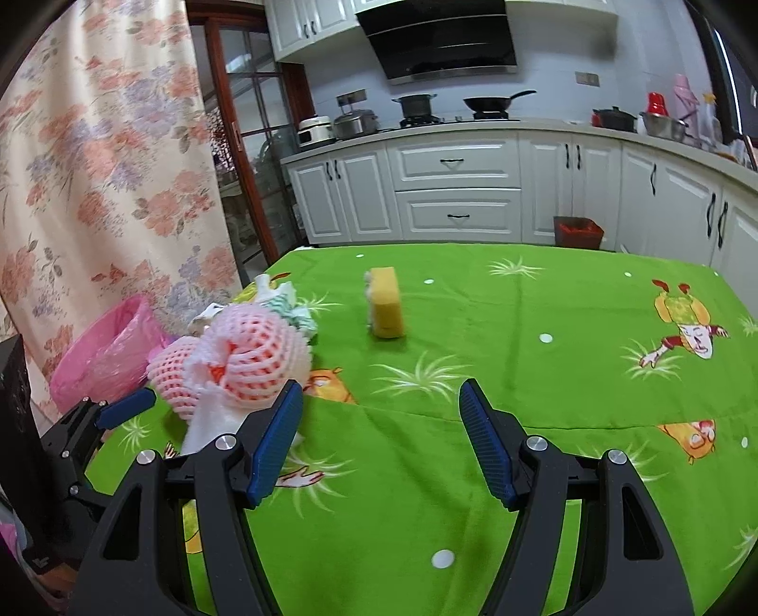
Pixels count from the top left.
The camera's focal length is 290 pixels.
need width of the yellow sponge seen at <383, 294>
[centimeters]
3cm.
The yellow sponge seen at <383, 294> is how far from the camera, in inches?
10in.
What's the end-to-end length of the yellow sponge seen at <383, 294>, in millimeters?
69mm.
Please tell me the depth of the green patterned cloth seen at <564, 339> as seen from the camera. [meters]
0.23m.
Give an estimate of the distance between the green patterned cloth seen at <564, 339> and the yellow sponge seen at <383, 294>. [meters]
0.17m.
